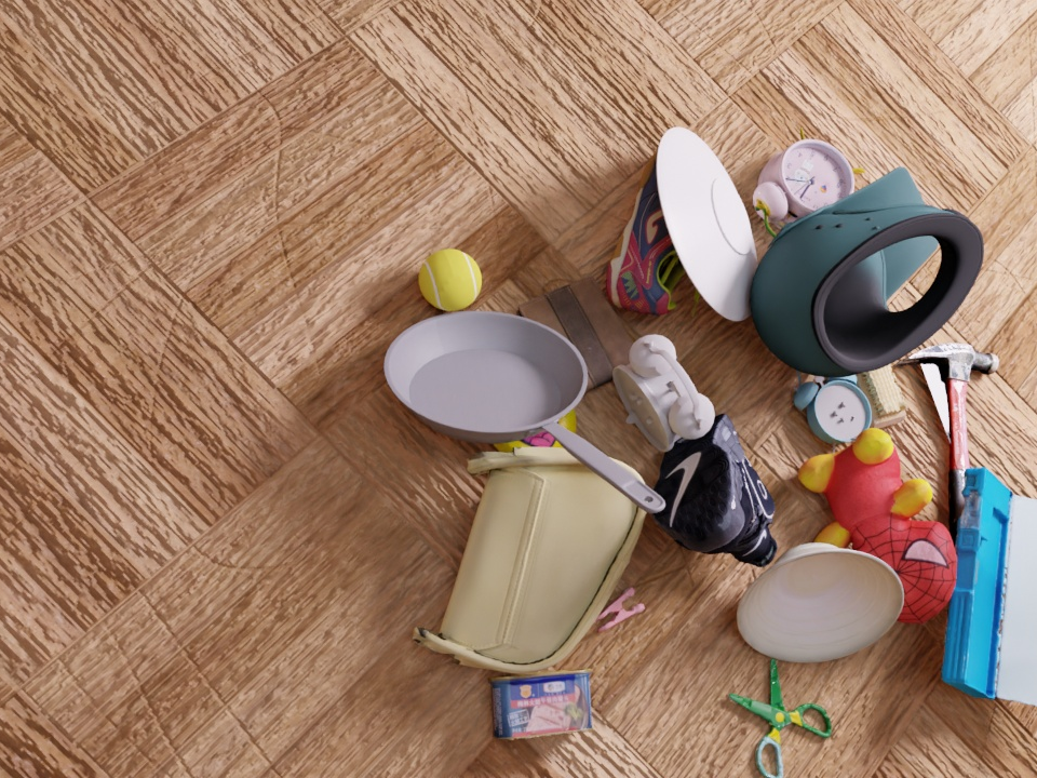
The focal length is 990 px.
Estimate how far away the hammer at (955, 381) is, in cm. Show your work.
Edges: (899, 359), (956, 535)
True span across the view ≈ 22.5 cm
Span in pixels = √((956 − 899)² + (535 − 359)²) = 185 px
Depth = focal length × true span / span in pixels = 990 × 22.5 / 185 = 120.4 cm
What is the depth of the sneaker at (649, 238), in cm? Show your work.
Edges: (656, 167), (609, 300)
True span across the view ≈ 16.3 cm
Span in pixels = √((656 − 609)² + (300 − 167)²) = 141 px
Depth = focal length × true span / span in pixels = 990 × 16.3 / 141 = 114.4 cm
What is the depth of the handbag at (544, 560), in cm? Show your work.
Edges: (563, 448), (492, 671)
True span across the view ≈ 22.9 cm
Span in pixels = √((563 − 492)² + (671 − 448)²) = 234 px
Depth = focal length × true span / span in pixels = 990 × 22.9 / 234 = 96.9 cm
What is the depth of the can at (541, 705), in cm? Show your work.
Edges: (493, 709), (590, 701)
True span across the view ≈ 9.5 cm
Span in pixels = √((590 − 493)² + (709 − 701)²) = 97 px
Depth = focal length × true span / span in pixels = 990 × 9.5 / 97 = 97.0 cm
